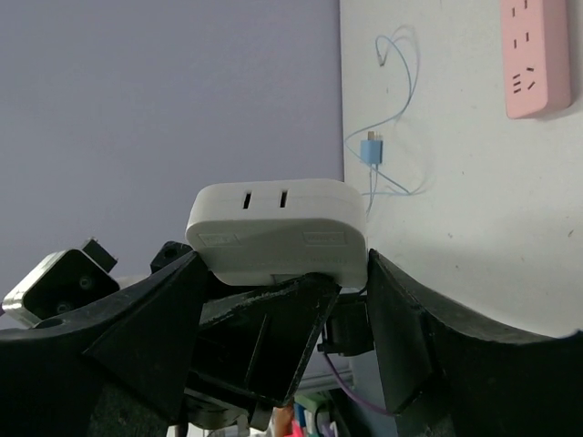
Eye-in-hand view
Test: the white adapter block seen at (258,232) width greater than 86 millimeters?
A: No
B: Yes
A
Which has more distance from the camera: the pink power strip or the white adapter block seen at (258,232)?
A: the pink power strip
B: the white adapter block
A
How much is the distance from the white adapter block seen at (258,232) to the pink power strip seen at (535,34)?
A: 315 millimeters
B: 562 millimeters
A
